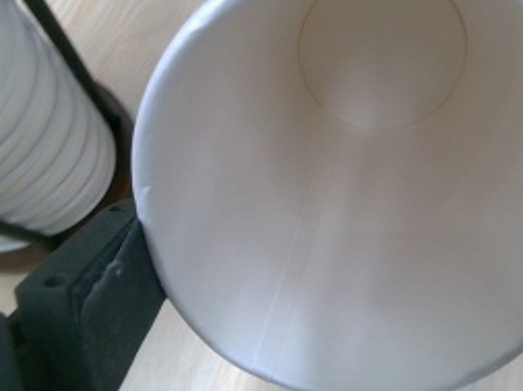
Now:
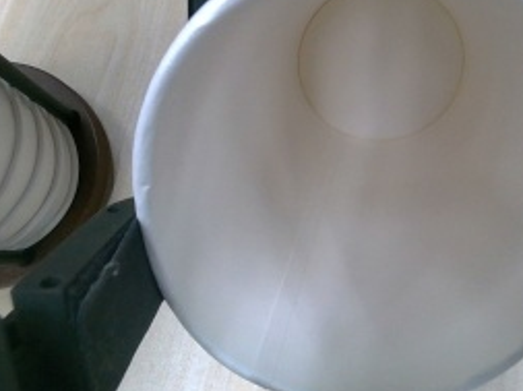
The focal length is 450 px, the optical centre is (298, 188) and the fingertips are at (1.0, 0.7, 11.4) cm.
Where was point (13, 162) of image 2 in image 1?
[65, 144]
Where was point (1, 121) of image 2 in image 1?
[62, 107]
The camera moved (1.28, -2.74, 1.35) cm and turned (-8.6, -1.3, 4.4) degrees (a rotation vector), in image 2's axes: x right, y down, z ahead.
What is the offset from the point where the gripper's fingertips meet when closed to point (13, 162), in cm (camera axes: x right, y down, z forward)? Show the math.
Match in image 1: (65, 144)
Lens distortion: small
With the camera's turn undone = (65, 144) rotated by (8.6, 1.3, -4.4) degrees = (67, 93)
Parallax in y = 93 − 162 = -69 px
Pixels from centre = 93 − 188 = -95 px
Depth = (focal length × move down − pixels from centre × move ahead) ÷ parallax = (450 × (-2.74) − (-95) × 1.35) ÷ (-69) = (-1233 − (-128.25)) ÷ (-69) = -1104.75 ÷ (-69) = 16.0 cm
Right of the camera = (x − centre x) × depth ÷ focal length = (13 − 298) × 16.0 ÷ 450 = -10.1 cm
Down from the camera = (y − centre y) × depth ÷ focal length = (162 − 188) × 16.0 ÷ 450 = -0.9 cm
Offset = (right, down, depth) − fingertips = (-10.1, -0.9, 16.0) − (1.0, 0.7, 11.4) = (-11.1, -1.6, 4.6) cm
Between the fingers? no
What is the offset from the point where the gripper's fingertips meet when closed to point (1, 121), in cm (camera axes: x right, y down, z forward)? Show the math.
Match in image 1: (62, 107)
Lens distortion: small
With the camera's turn undone = (62, 107) rotated by (8.6, 1.3, -4.4) degrees = (58, 55)
Parallax in y = 55 − 121 = -66 px
Pixels from centre = 55 − 188 = -133 px
Depth = (focal length × move down − pixels from centre × move ahead) ÷ parallax = (450 × (-2.74) − (-133) × 1.35) ÷ (-66) = (-1233 − (-179.55)) ÷ (-66) = -1053.45 ÷ (-66) = 16.0 cm
Right of the camera = (x − centre x) × depth ÷ focal length = (1 − 298) × 16.0 ÷ 450 = -10.6 cm
Down from the camera = (y − centre y) × depth ÷ focal length = (121 − 188) × 16.0 ÷ 450 = -2.4 cm
Offset = (right, down, depth) − fingertips = (-10.6, -2.4, 16.0) − (1.0, 0.7, 11.4) = (-11.6, -3.1, 4.6) cm
Between the fingers? no
